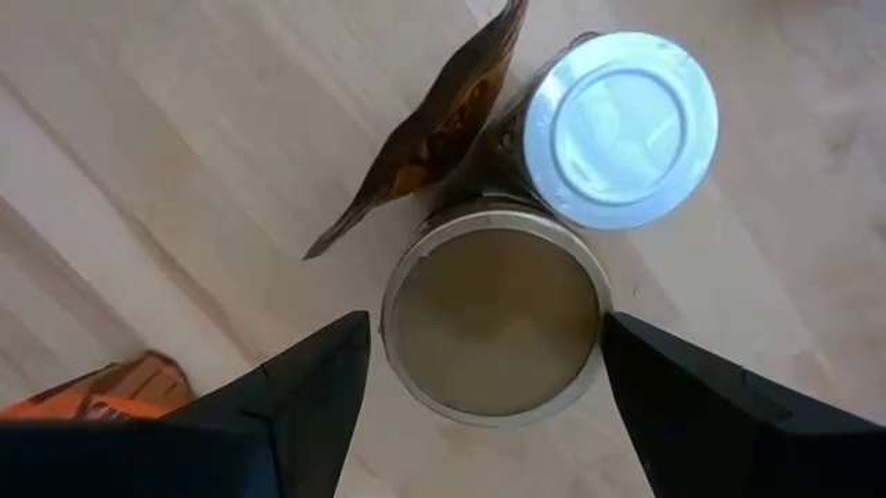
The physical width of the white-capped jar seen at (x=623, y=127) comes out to 4 centimeters.
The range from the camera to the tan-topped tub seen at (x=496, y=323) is 11 centimeters.
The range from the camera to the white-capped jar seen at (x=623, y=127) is 10 centimeters.
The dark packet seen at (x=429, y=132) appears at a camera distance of 9 centimeters.
